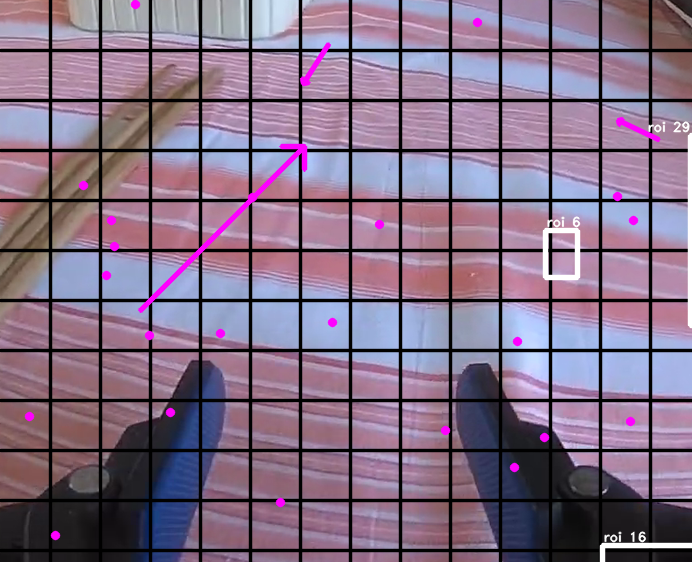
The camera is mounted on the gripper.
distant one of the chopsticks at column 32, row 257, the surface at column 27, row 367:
chopsticks at column 32, row 257
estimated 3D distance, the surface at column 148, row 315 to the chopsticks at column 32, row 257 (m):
0.053
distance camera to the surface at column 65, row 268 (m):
0.176
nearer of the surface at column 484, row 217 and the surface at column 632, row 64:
surface at column 484, row 217
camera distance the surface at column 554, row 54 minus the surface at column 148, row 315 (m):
0.153
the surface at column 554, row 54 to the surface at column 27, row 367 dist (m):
0.337
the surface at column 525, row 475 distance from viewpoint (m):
0.080
